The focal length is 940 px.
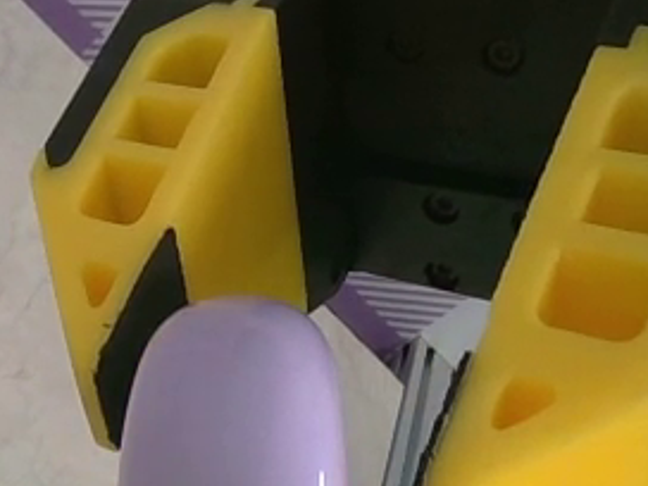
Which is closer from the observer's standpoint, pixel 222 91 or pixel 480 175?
pixel 222 91

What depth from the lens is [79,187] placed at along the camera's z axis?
122 millimetres

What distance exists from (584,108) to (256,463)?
0.203 ft

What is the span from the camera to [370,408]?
0.66 meters

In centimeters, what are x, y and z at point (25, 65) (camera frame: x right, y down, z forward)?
(-19.5, -11.6, 59.4)

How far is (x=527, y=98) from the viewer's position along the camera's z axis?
0.495ft

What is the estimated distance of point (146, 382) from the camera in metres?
0.08

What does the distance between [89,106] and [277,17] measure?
3.0cm

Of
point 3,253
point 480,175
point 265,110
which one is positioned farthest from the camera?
point 3,253

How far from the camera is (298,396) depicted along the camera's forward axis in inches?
3.07

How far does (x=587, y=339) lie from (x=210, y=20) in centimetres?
7.2

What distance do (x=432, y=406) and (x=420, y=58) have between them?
1.966ft

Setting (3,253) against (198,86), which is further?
(3,253)

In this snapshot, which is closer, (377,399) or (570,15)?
(570,15)

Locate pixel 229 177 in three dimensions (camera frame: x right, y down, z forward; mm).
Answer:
(-13, -9, 128)

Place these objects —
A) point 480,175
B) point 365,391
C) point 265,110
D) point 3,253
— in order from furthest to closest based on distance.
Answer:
point 365,391, point 3,253, point 480,175, point 265,110

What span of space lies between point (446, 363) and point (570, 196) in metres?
0.70

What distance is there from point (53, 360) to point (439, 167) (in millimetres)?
346

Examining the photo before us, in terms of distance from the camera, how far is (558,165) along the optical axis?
0.11 metres

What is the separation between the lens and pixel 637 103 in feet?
0.37

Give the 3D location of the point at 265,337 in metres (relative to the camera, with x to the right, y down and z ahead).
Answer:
(-0.005, 0.008, 0.081)

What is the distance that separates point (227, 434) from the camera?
0.07 m

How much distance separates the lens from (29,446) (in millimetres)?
423
